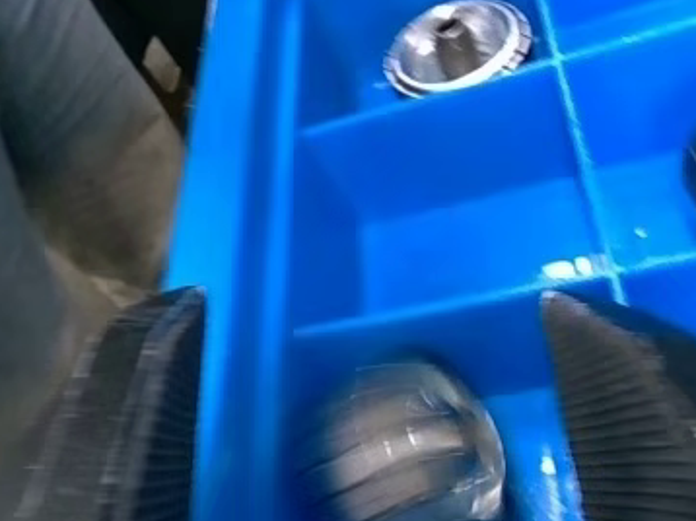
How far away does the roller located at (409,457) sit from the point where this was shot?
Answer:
Approx. 12.3 centimetres
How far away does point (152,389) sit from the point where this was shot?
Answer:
Approx. 7.3 centimetres
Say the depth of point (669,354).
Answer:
Approx. 8.2 centimetres
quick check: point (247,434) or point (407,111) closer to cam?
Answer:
Point (247,434)
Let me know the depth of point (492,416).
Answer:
Approx. 14.9 centimetres
